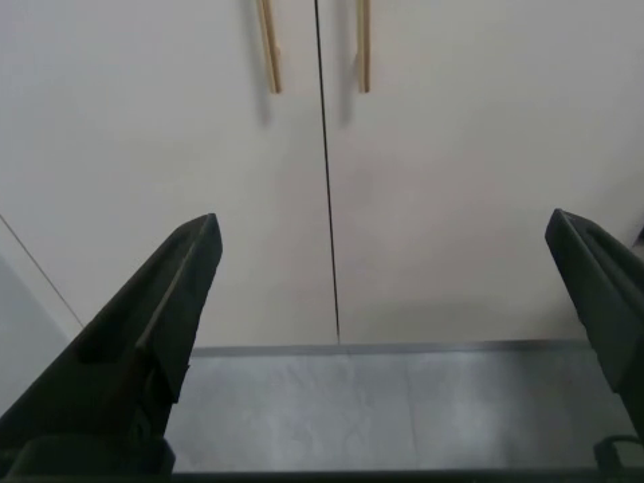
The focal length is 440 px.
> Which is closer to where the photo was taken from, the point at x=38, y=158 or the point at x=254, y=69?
point at x=254, y=69
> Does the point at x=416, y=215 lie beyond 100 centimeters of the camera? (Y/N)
N
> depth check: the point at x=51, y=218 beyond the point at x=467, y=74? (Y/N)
Y
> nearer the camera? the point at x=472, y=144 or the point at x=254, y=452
point at x=472, y=144
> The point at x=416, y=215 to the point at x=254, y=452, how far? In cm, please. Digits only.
46.0
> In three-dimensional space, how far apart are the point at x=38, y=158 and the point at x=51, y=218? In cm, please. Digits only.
7.9
